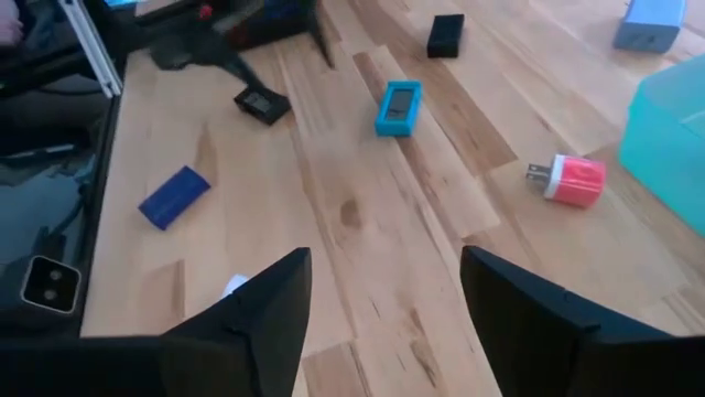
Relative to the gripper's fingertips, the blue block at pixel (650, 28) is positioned two hundred fifty-nine millimetres to the right, eighty-nine millimetres up and two hundred sixty-eight millimetres forward.
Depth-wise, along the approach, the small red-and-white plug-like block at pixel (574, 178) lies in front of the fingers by one hundred forty-nine millimetres.
